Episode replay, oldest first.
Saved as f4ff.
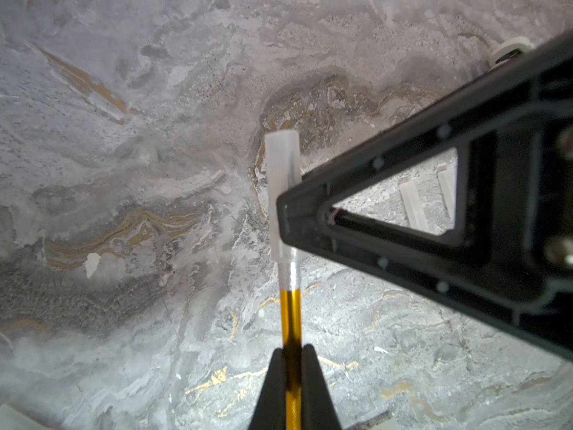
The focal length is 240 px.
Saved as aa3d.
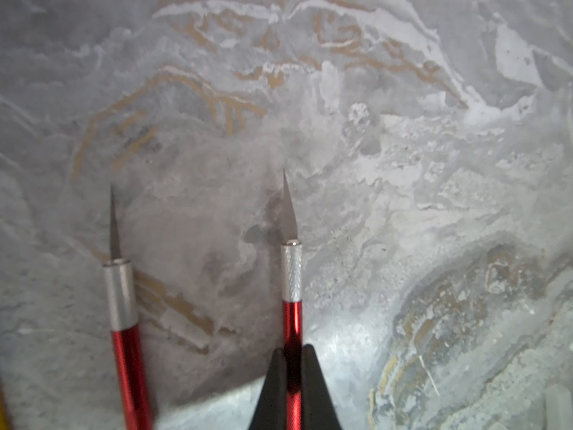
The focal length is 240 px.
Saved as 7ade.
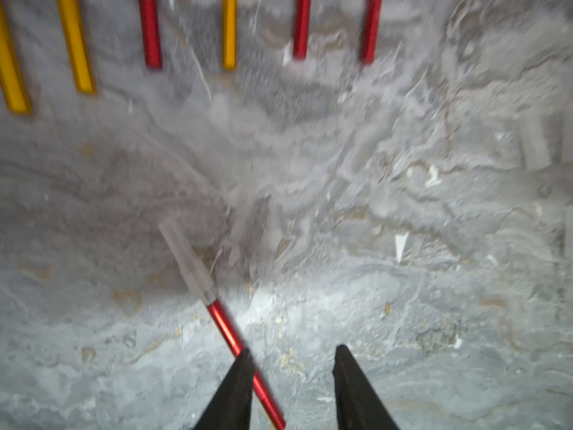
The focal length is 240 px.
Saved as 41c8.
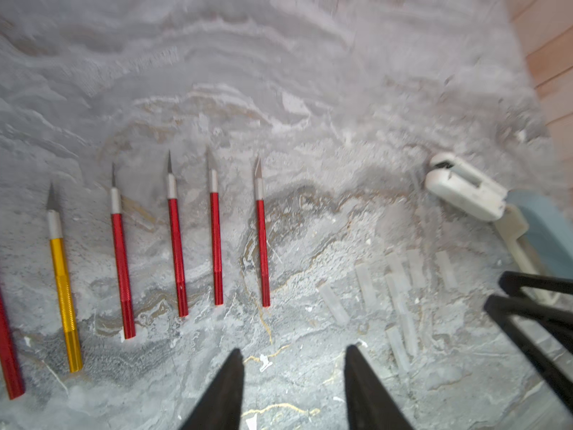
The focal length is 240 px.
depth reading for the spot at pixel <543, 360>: 15.1 cm.
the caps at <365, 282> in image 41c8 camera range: 25.0 cm.
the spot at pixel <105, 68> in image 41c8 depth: 21.9 cm.
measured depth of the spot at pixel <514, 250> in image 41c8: 30.3 cm.
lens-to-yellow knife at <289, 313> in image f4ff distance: 7.8 cm.
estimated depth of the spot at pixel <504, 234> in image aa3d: 12.0 cm.
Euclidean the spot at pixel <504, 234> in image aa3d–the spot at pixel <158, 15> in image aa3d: 17.2 cm.
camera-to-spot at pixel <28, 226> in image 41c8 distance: 19.0 cm.
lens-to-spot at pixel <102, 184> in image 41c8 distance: 20.6 cm.
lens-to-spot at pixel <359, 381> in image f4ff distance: 17.4 cm.
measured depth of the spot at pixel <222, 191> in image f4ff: 15.7 cm.
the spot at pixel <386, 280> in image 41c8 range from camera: 25.8 cm.
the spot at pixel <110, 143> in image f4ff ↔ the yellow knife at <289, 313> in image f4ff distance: 13.9 cm.
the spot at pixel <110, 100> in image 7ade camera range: 12.2 cm.
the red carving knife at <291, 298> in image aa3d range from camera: 9.3 cm.
